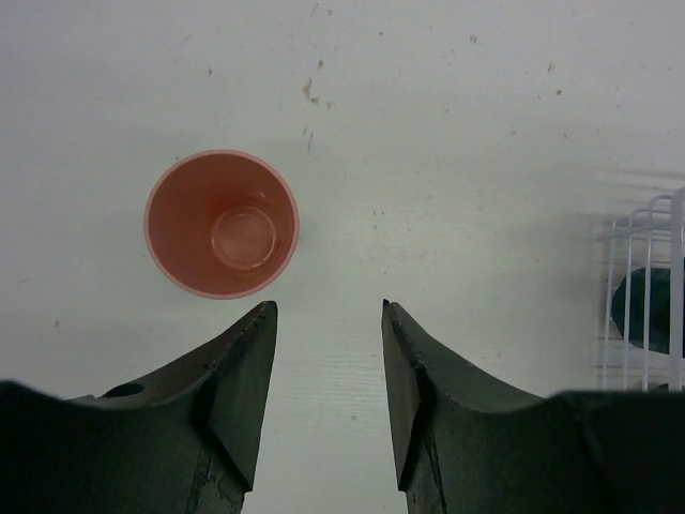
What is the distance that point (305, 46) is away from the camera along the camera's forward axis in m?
0.408

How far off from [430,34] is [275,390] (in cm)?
38.8

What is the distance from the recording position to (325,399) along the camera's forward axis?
0.399 meters

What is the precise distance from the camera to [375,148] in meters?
0.414

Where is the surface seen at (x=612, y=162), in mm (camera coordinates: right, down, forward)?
(287, -107, 449)

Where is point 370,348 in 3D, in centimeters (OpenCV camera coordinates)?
(2.1, 8.6, 40.7)

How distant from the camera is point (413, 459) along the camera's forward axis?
0.093 m

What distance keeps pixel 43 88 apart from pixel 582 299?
1.851 ft

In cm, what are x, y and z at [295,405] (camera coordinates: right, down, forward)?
(-5.1, 13.8, 39.5)

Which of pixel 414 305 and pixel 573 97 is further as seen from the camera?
pixel 573 97

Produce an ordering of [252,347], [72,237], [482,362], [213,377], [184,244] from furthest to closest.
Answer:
[482,362], [72,237], [184,244], [252,347], [213,377]

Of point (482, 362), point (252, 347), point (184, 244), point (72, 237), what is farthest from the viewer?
point (482, 362)

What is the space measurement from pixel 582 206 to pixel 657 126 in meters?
0.130

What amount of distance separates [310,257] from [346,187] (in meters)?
0.076

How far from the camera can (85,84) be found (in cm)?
37.9

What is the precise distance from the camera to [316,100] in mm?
407

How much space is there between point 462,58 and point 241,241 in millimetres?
293

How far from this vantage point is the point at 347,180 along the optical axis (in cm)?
40.9

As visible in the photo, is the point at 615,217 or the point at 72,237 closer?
the point at 72,237

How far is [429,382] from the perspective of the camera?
79 mm

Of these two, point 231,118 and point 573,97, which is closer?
point 231,118

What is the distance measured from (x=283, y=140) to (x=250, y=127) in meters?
0.032

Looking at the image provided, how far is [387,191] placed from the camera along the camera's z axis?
414mm
